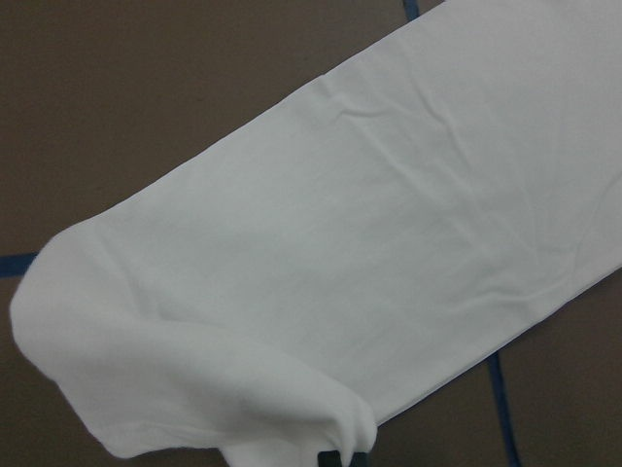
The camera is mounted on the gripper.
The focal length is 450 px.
(1) is the camera less than 0.6m away from the surface at (505,296)
Return a boolean.
Solution: True
(2) Depth reading at the surface at (262,295) in m?
Solution: Approximately 0.229m.
(3) distance from camera to the surface at (190,255) in m?
Solution: Approximately 0.226m.
(4) What distance separates the surface at (70,64) from the camera in m?
Solution: Approximately 0.239m.
